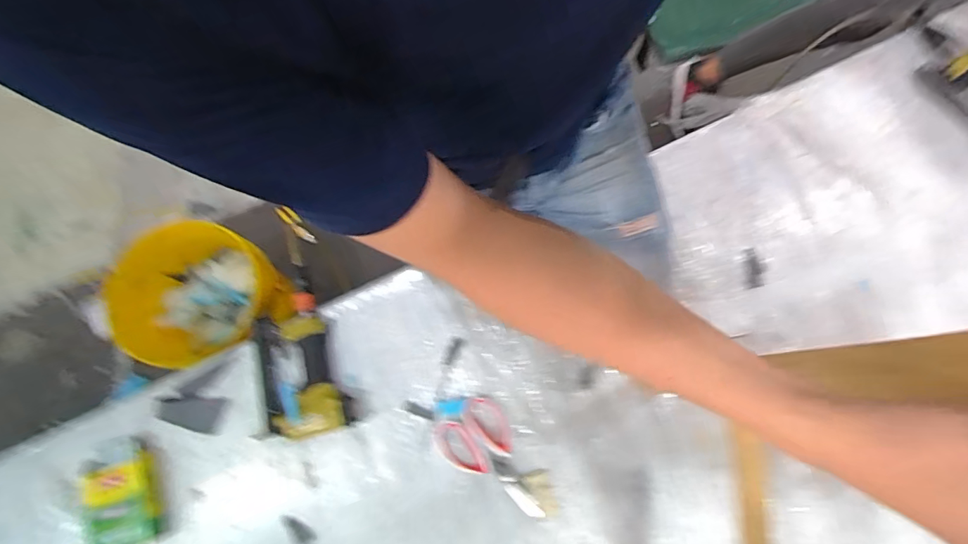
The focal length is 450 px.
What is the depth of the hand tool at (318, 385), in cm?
67.5
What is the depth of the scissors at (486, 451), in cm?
65.8
